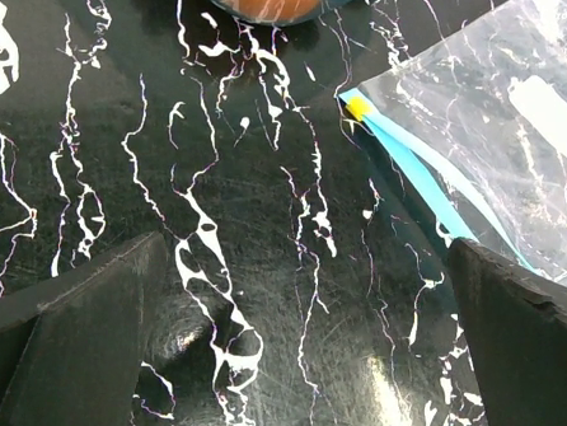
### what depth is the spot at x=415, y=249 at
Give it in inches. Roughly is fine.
12 inches

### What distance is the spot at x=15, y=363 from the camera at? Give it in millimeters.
75 millimeters

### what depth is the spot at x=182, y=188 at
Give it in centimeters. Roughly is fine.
26 centimeters

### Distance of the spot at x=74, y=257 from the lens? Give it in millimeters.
234 millimeters

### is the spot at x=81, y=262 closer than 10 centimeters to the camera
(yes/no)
No

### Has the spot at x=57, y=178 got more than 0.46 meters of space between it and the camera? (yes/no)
No

